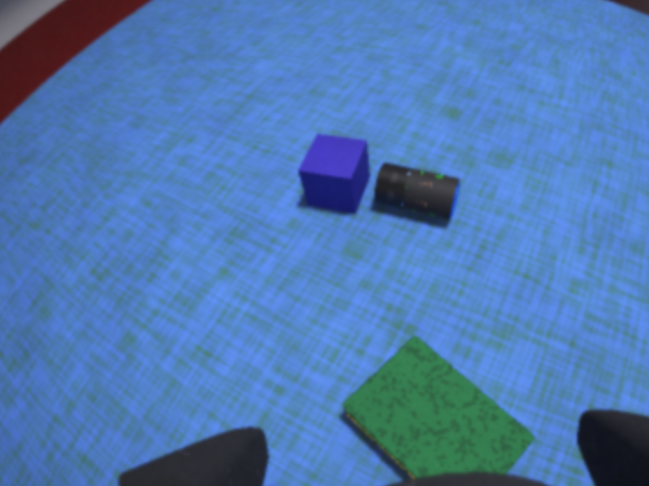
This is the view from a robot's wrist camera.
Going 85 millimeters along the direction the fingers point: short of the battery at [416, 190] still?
yes
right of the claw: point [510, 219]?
yes
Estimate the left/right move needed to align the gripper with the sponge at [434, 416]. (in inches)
right by 0.6 inches
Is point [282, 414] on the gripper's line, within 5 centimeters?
no
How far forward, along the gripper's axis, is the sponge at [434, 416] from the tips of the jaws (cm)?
9.8 centimeters
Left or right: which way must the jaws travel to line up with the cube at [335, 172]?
left
